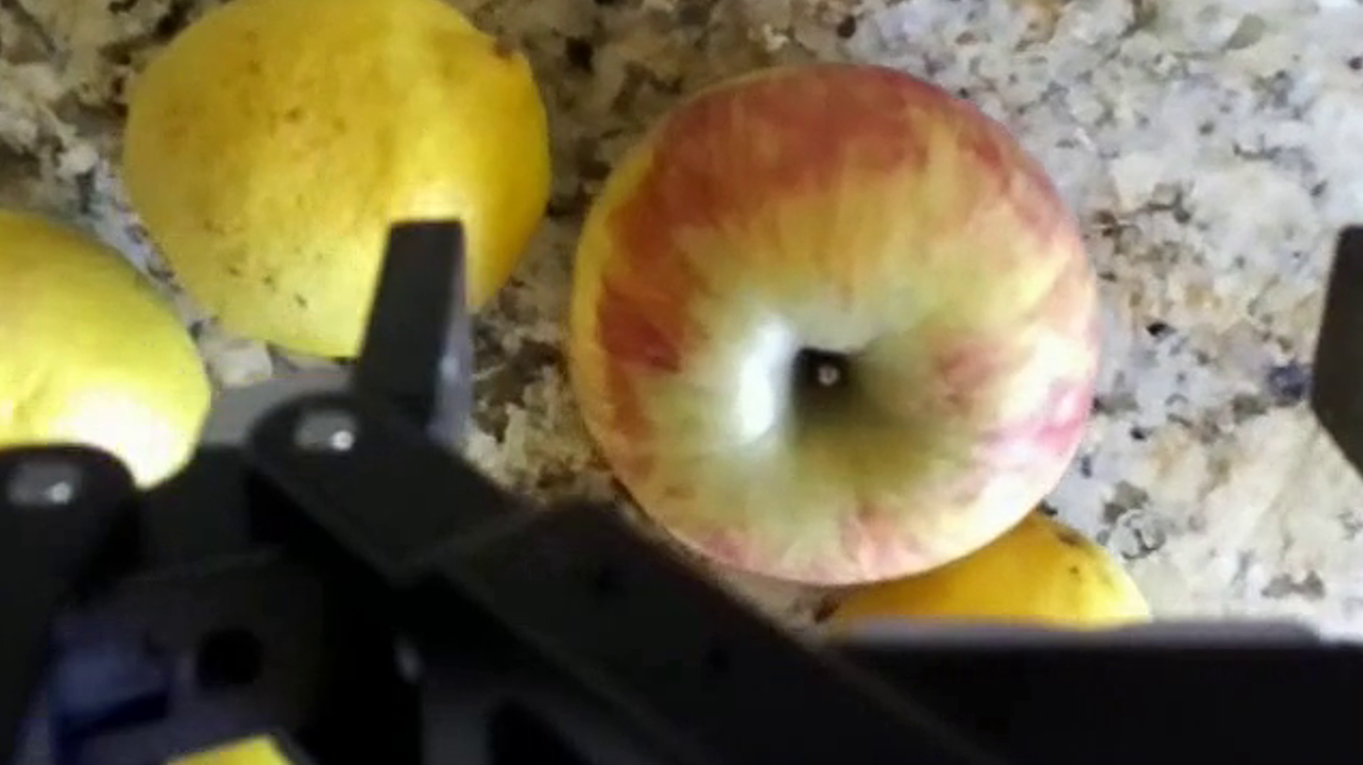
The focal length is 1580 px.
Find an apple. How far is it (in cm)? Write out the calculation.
Position in the image: (830, 282)
Opposite edges: (570, 324), (1095, 324)
Size in pixels = 1095 - 570 = 525 px
Real size: about 7.7 cm
Distance = focal length * real size / size in pixels = 1580 * 7.7 / 525 = 23.2 cm
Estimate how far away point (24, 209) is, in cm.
30.7
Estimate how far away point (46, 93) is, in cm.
29.8
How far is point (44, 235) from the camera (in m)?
0.277
